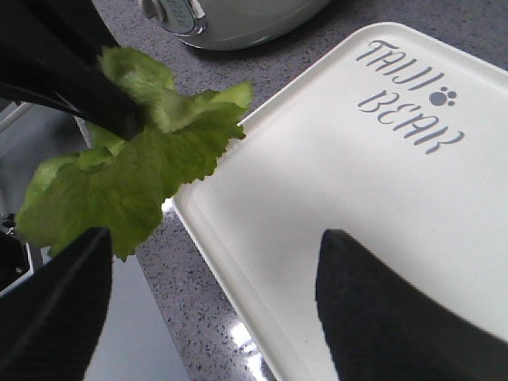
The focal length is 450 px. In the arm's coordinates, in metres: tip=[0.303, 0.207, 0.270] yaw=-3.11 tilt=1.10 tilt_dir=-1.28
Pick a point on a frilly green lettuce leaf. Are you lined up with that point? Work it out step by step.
Frilly green lettuce leaf: at (113, 185)
Going straight down, the gripper lands: below the picture
Gap right in the picture ≈ -0.073 m
Gap up in the picture ≈ 0.067 m
Picture right, in the arm's axes = (cos(yaw), sin(yaw)) = (cos(-3.11), sin(-3.11)) = (-1.000, -0.032)
Picture up, in the arm's axes = (-sin(yaw), cos(yaw)) = (0.032, -1.000)
Move = gap right × picture right + gap up × picture up = -0.073 × (-1.000, -0.032) + 0.067 × (0.032, -1.000) = (0.075, -0.065) m
Goal = tip + move = (0.303, 0.207) + (0.075, -0.065) = (0.378, 0.142) m
Length of the move = √(0.075² + (-0.065)²) = 0.099 m
Lined up (within 0.02 m)? 0.099 ≥ 0.02, so no
